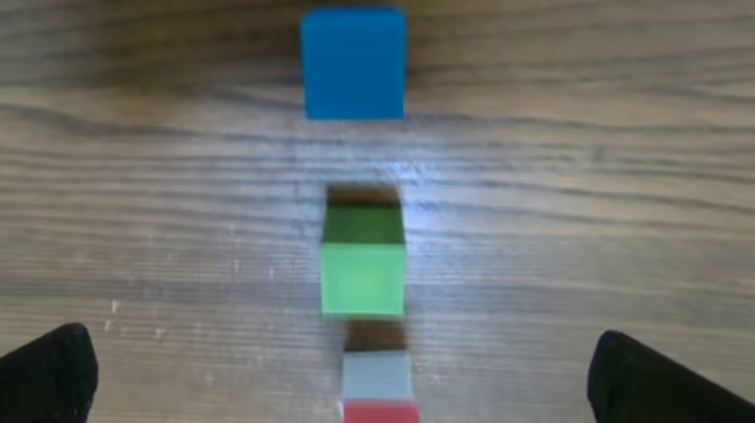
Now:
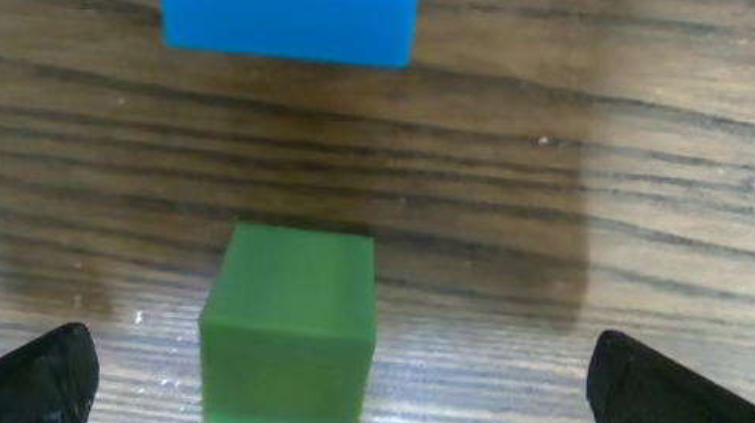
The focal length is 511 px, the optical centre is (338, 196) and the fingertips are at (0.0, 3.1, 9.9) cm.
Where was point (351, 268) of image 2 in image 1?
[391, 220]
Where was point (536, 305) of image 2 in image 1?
[499, 238]
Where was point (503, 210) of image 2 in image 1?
[469, 184]
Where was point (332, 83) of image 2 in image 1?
[371, 127]
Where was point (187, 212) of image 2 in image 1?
[301, 202]
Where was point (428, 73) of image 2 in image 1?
[418, 116]
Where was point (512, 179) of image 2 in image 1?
[470, 166]
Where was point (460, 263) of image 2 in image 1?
[451, 217]
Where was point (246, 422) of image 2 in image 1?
[345, 305]
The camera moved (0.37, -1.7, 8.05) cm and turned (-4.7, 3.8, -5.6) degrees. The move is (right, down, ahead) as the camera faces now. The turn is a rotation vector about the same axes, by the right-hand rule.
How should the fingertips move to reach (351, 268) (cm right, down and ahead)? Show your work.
In image 1: (391, 220)
Lens distortion: small
Without the rotation = (391, 220) rotated by (4.7, -3.8, 5.6) degrees = (356, 181)
Shift in y = 181 - 268 = -87 px
Pixels from centre = 181 - 196 = -15 px
Depth = (focal length * move down - pixels from centre * move ahead) / shift = (511 * (-1.7) - (-15) * 8.05) / (-87) = (-868.7 - (-120.75)) / (-87) = -747.95 / (-87) = 8.6 cm
Right of the camera = (x - centre x) * depth / focal length = (351 - 338) * 8.6 / 511 = 0.2 cm
Down from the camera = (y - centre y) * depth / focal length = (268 - 196) * 8.6 / 511 = 1.2 cm
Offset = (right, down, depth) - fingertips = (0.2, 1.2, 8.6) - (0.0, 3.1, 9.9) = (0.2, -1.9, -1.3) cm
Would closing now pinch that exact spot? no
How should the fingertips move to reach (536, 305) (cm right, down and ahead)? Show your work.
In image 1: (499, 238)
Lens distortion: small
Without the rotation = (499, 238) rotated by (4.7, -3.8, 5.6) degrees = (459, 209)
Shift in y = 209 - 305 = -96 px
Pixels from centre = 209 - 196 = 13 px
Depth = (focal length * move down - pixels from centre * move ahead) / shift = (511 * (-1.7) - 13 * 8.05) / (-96) = (-868.7 - 104.65) / (-96) = -973.35 / (-96) = 10.1 cm
Right of the camera = (x - centre x) * depth / focal length = (536 - 338) * 10.1 / 511 = 3.9 cm
Down from the camera = (y - centre y) * depth / focal length = (305 - 196) * 10.1 / 511 = 2.2 cm
Offset = (right, down, depth) - fingertips = (3.9, 2.2, 10.1) - (0.0, 3.1, 9.9) = (3.9, -0.9, 0.2) cm
Would closing now pinch that exact spot? maybe
